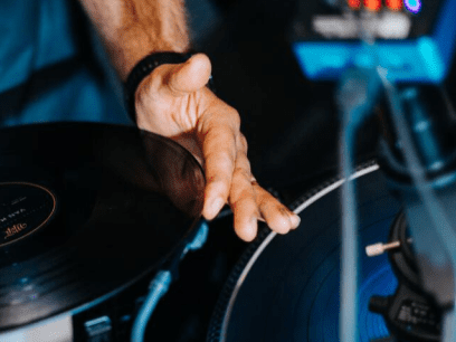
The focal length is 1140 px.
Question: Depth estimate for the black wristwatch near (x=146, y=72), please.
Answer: 36.6 in

